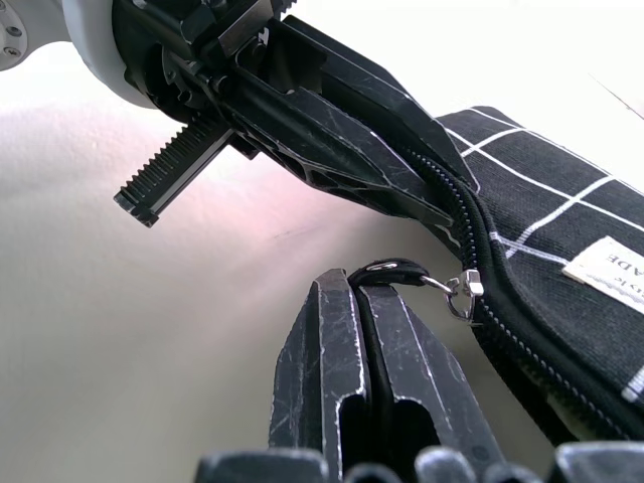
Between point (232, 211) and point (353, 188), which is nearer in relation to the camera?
point (353, 188)

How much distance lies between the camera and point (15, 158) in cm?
22.1

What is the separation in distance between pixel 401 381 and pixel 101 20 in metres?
0.12

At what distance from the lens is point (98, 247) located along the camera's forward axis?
18.5cm

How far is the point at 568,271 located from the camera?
9.9 centimetres

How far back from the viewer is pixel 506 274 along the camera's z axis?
8.8cm

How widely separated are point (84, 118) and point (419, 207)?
218mm

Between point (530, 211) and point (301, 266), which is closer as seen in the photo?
point (530, 211)

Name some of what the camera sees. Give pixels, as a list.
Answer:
- black zipper pull cord (397, 270)

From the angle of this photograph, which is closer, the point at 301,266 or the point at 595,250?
the point at 595,250

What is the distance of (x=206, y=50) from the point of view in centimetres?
10.1

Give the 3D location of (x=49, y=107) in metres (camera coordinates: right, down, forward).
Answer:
(-0.162, -0.081, 0.238)

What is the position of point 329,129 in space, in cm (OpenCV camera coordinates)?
(0.3, -2.8, 10.0)

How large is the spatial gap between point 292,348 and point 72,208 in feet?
0.59

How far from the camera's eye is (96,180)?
0.20 m

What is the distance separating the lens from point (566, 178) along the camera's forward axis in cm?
12.7

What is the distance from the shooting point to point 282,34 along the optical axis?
11.5 centimetres

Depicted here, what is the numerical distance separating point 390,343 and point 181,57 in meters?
0.09
